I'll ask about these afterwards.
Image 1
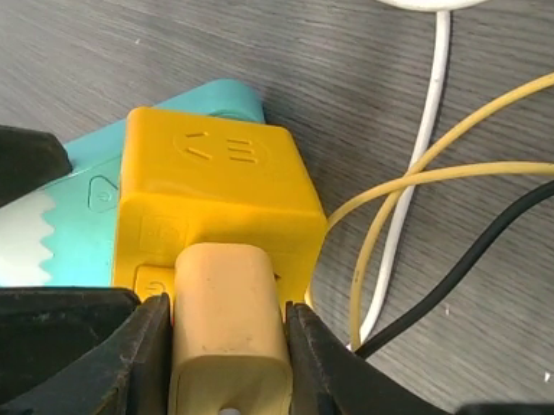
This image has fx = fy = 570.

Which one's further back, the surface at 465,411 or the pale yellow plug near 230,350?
Looks like the pale yellow plug near 230,350.
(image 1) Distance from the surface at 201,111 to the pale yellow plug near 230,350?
My estimate is 4.5 inches.
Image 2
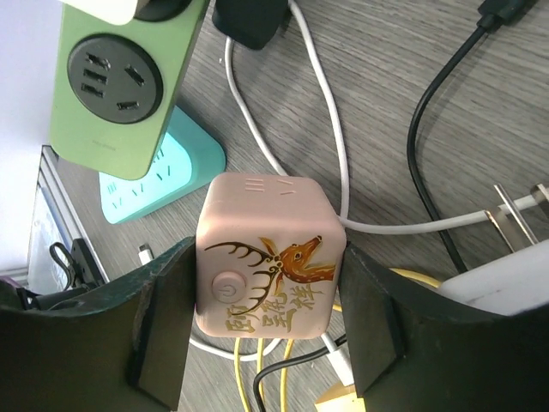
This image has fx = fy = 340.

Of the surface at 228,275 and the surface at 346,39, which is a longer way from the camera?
It's the surface at 346,39.
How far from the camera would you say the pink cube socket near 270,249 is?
Estimated at 4.7 inches.
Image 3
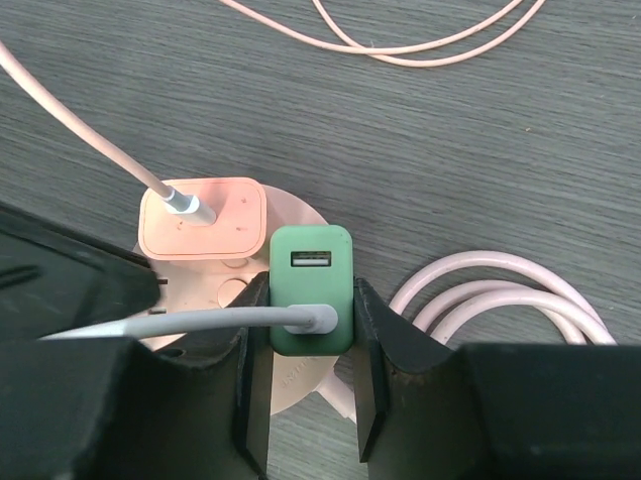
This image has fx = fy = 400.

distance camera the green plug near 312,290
Depth: 4.6 inches.
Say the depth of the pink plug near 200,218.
Estimated at 4.9 inches.
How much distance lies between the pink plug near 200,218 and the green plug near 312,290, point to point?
I'd say 1.6 inches.
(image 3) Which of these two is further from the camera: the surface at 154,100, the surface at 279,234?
That would be the surface at 154,100.
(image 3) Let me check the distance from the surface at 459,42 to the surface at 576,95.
roughly 2.4 inches
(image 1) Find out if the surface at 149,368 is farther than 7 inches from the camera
no
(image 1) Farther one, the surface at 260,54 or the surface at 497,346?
Probably the surface at 260,54.
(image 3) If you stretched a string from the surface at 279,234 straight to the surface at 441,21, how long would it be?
Just about 6.1 inches.
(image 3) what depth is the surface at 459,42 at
Around 7.8 inches.
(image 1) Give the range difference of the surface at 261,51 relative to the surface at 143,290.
2.8 inches, approximately.
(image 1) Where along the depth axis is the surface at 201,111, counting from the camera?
Close to 8.2 inches.
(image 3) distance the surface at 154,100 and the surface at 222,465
Estimated: 8.2 inches.
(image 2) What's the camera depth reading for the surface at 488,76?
Approximately 5.1 inches.
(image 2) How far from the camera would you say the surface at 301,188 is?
I'd estimate 5.9 inches.
